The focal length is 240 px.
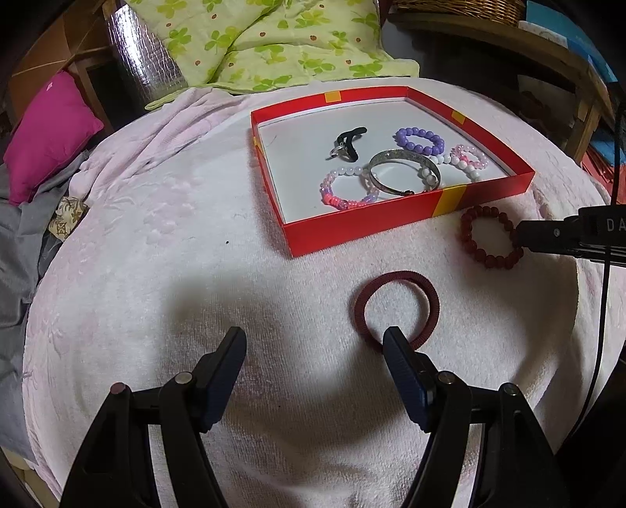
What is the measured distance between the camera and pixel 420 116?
0.27 m

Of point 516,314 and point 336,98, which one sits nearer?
point 516,314

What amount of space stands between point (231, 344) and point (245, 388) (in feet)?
0.15

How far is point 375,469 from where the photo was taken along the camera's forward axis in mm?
90

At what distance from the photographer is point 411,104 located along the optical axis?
304 millimetres

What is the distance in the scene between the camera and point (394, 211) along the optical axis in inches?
5.99

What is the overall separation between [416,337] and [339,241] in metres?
0.08

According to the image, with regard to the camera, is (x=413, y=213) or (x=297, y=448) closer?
(x=297, y=448)

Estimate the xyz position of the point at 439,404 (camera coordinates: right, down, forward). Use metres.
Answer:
(0.040, 0.044, 0.060)

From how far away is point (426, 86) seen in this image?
41.1cm

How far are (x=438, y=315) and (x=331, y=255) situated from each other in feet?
0.27

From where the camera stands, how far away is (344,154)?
0.22 m

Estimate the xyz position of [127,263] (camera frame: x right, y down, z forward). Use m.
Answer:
(-0.192, -0.006, 0.196)

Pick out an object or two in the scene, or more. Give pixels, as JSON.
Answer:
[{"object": "maroon hair tie", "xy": [397, 307]}]

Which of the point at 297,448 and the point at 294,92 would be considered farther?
the point at 294,92

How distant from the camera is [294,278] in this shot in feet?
0.53

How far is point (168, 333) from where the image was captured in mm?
147

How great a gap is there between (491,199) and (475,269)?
0.09 metres
